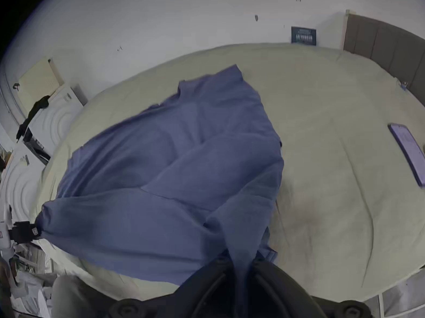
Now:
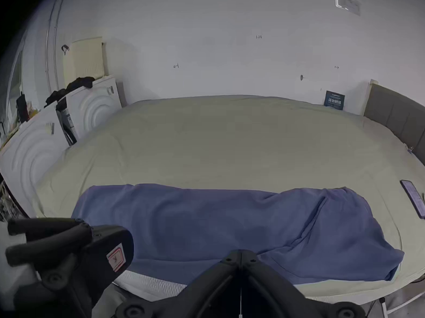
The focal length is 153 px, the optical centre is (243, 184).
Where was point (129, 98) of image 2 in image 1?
[89, 95]
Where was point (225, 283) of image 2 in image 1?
on the gripper
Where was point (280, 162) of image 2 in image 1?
[177, 128]
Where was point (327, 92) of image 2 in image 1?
[293, 28]
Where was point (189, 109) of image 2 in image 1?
[127, 90]
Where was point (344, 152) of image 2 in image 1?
[289, 90]
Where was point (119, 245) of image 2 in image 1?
on the gripper
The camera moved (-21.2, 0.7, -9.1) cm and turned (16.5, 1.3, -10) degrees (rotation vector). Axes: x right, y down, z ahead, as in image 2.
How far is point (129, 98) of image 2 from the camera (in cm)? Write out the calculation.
Match in image 1: (89, 95)
Lens distortion: too large to triangulate
Depth by eye ≈ 107.0 cm
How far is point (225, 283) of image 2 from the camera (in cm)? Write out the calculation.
Match in image 1: it moves with the camera, so can't triangulate
Depth by eye ≈ 6.7 cm
